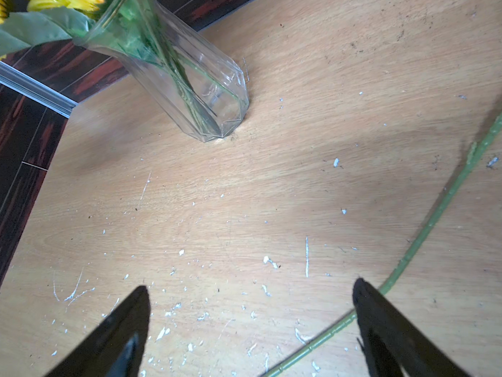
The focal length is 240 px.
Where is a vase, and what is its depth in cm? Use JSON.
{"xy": [188, 75], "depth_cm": 27.4}
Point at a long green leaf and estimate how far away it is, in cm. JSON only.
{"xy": [30, 28], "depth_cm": 18.6}
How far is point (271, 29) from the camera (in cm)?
36.7
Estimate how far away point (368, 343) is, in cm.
8.5
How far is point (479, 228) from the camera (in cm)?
16.5
